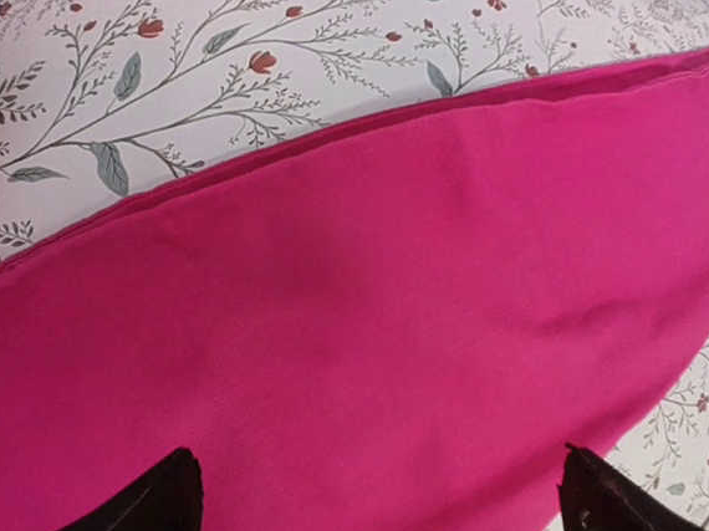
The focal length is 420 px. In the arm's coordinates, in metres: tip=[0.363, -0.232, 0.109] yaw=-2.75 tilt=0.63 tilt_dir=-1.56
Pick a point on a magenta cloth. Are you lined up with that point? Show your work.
Magenta cloth: at (376, 313)
Where the gripper would land, going straight down: (326, 401)
Gap right in the image ≈ 0.023 m
Gap up in the image ≈ 0.040 m
Image right, in the arm's axes = (cos(yaw), sin(yaw)) = (cos(-2.75), sin(-2.75)) = (-0.924, -0.382)
Image up, in the arm's axes = (-sin(yaw), cos(yaw)) = (0.382, -0.924)
Move = gap right * image right + gap up * image up = 0.023 * (-0.924, -0.382) + 0.040 * (0.382, -0.924) = (-0.006, -0.046) m
New position = tip + move = (0.363, -0.232) + (-0.006, -0.046) = (0.357, -0.278) m
Distance to move = sqrt((-0.006)^2 + (-0.046)^2) = 0.046 m
Lined up (within 0.02 m)? 0.046 >= 0.02, so no
